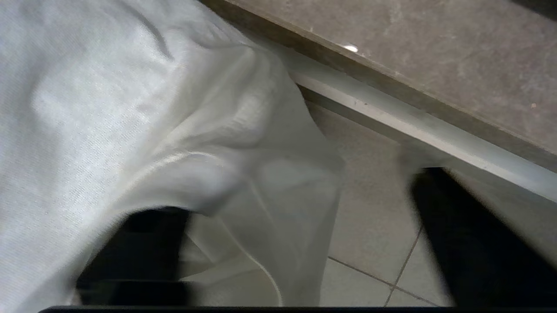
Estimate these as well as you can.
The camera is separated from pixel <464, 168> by 0.437m.
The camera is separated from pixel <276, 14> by 0.214m.
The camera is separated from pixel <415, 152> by 0.469m.
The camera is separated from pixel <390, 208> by 0.495m.
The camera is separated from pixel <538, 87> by 0.212m.
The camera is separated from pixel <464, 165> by 0.425m.
